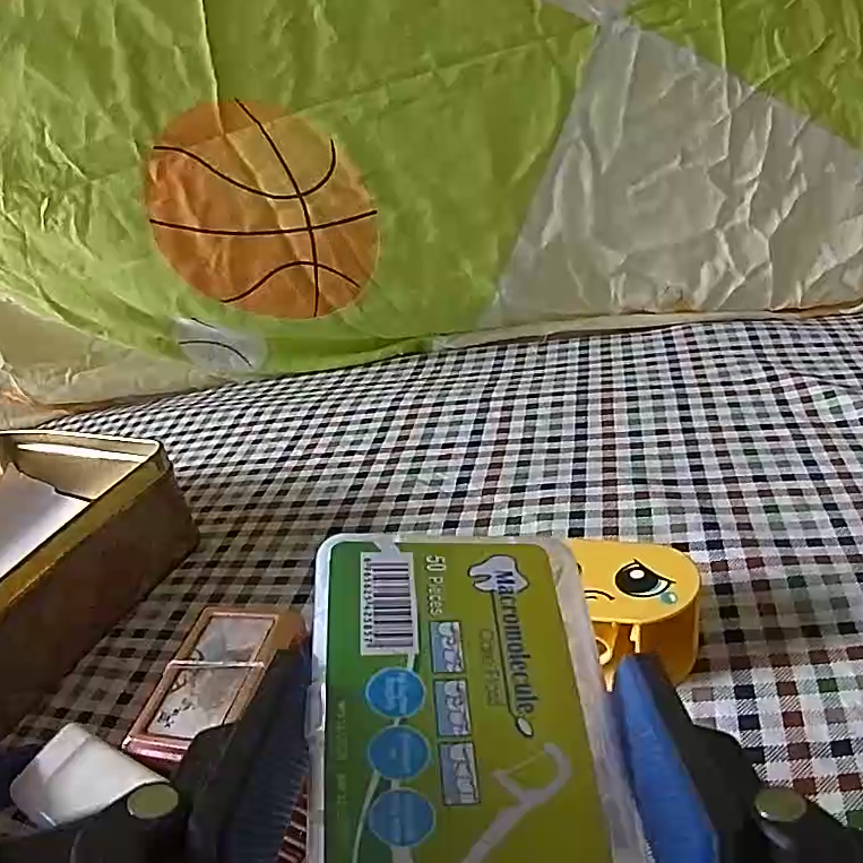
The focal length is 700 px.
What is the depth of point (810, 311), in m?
0.42
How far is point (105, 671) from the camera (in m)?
0.25
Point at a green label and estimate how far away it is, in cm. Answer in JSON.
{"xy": [456, 757], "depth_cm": 10.0}
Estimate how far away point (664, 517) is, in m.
0.27
